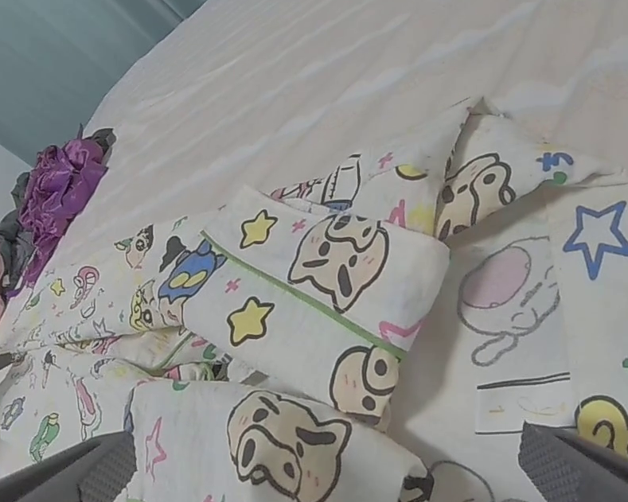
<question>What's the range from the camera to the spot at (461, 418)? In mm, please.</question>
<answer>The spot at (461, 418) sits about 122 millimeters away.</answer>
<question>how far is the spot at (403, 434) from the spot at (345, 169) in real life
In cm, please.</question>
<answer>Around 13.0 centimeters, point to point.</answer>
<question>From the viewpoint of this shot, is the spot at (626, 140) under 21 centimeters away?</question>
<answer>yes</answer>
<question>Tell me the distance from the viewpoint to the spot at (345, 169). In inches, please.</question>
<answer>8.2 inches or so.</answer>
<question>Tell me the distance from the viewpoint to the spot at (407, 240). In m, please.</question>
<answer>Looks like 0.142 meters.</answer>
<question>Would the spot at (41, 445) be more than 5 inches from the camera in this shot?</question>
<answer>yes</answer>
